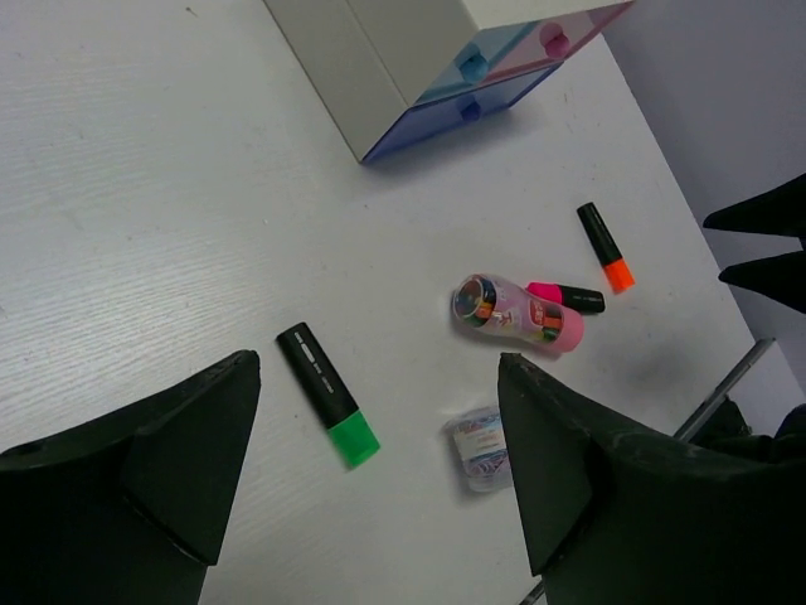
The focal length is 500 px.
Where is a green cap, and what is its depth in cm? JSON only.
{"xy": [354, 440], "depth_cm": 33.9}
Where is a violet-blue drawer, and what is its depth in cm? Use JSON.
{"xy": [416, 122], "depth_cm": 39.6}
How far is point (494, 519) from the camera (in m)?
0.398
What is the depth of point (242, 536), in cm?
30.2
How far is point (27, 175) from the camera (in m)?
0.294
